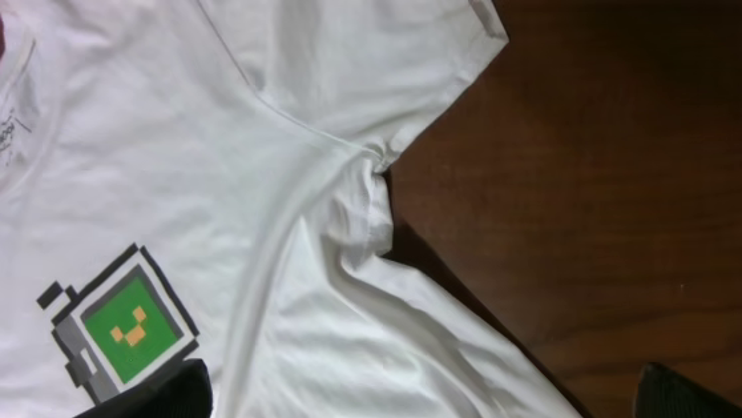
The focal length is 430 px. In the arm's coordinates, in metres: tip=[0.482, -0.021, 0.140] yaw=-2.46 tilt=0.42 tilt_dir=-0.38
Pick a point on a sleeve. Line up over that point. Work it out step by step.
Sleeve: pixel (359, 65)
Spot straight below the gripper: (479, 284)
Gap right in the picture ~ -0.070 m
Gap up in the picture ~ 0.122 m
Picture right, in the arm's axes = (cos(yaw), sin(yaw)) = (cos(-2.46), sin(-2.46)) = (-0.777, -0.630)
Picture up, in the arm's axes = (-sin(yaw), cos(yaw)) = (0.630, -0.777)
Move = gap right * picture right + gap up * picture up = -0.070 * (-0.777, -0.630) + 0.122 * (0.630, -0.777) = (0.131, -0.051) m
New position = tip + move = (0.482, -0.021) + (0.131, -0.051) = (0.613, -0.072) m
Length of the move = sqrt(0.131**2 + (-0.051)**2) = 0.141 m
Lined up already (within 0.02 m)? 0.141 >= 0.02, so no
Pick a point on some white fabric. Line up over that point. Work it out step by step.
White fabric: pixel (220, 115)
Spot straight below the gripper: (479, 284)
Gap right in the picture ~ -0.161 m
Gap up in the picture ~ 0.098 m
Picture right, in the arm's axes = (cos(yaw), sin(yaw)) = (cos(-2.46), sin(-2.46)) = (-0.777, -0.630)
Picture up, in the arm's axes = (-sin(yaw), cos(yaw)) = (0.630, -0.777)
Move = gap right * picture right + gap up * picture up = -0.161 * (-0.777, -0.630) + 0.098 * (0.630, -0.777) = (0.187, 0.025) m
New position = tip + move = (0.482, -0.021) + (0.187, 0.025) = (0.669, 0.004) m
Length of the move = sqrt(0.187**2 + 0.025**2) = 0.189 m
Lined up already (within 0.02 m)? 0.189 >= 0.02, so no
